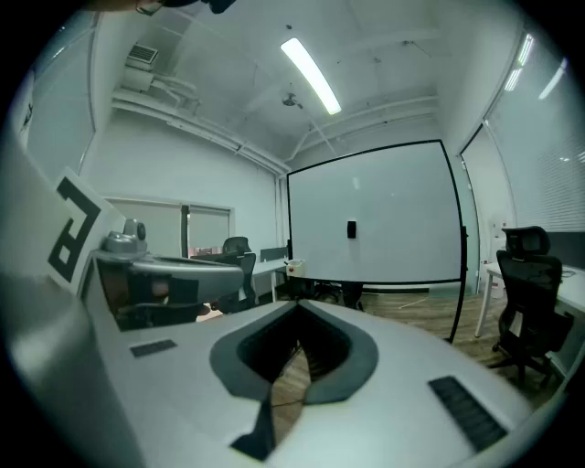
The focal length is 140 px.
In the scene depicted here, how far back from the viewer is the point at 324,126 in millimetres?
2335

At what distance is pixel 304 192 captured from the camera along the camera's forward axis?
3.414ft

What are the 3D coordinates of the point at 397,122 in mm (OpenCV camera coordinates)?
(2054, -2231, 1931)

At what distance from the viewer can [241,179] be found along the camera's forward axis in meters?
2.502

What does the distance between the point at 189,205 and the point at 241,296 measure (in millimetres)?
1545

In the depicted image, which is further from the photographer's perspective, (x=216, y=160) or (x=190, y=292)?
(x=216, y=160)

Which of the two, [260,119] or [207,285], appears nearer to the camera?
[207,285]

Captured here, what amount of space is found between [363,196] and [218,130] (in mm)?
2290

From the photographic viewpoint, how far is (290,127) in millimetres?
2530

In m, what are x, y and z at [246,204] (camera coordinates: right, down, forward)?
(-0.943, -0.565, 2.586)

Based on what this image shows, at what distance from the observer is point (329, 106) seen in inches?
56.27

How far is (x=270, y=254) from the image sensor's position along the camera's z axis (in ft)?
9.082

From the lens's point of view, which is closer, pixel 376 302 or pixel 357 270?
pixel 357 270

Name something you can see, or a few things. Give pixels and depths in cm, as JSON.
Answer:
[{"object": "eraser", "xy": [352, 228], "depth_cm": 82.5}]

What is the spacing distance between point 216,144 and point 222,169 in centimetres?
48.7

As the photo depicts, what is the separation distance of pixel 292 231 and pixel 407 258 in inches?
31.78

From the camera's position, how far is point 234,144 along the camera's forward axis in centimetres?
200.4

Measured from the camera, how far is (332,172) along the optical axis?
3.029 ft
